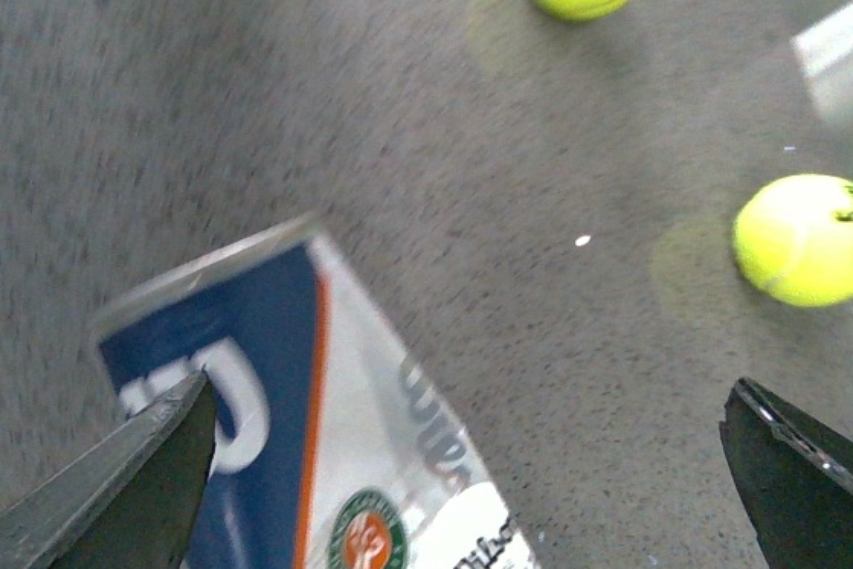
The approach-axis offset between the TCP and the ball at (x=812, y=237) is 18.3 cm.
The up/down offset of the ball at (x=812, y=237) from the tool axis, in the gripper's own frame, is 6.9 cm down.
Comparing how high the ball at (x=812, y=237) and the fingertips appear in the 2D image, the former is higher.
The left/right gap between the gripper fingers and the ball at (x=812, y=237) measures 18.6 cm to the right.
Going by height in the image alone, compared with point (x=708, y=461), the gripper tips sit higher.
